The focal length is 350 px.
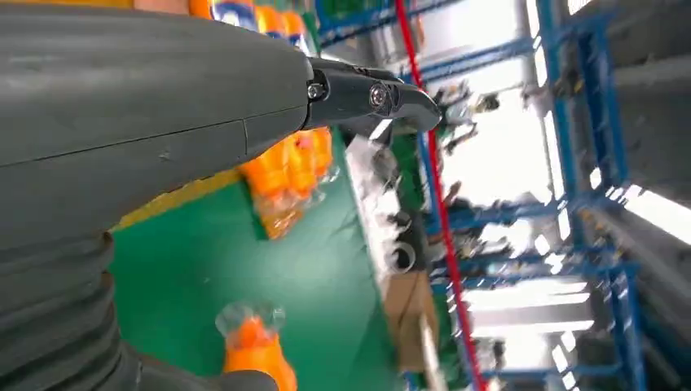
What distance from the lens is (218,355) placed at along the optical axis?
37.4cm

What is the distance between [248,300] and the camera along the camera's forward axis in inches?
17.49

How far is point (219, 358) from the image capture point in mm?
374

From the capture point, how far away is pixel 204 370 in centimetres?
35.0

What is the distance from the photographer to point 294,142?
0.504 metres
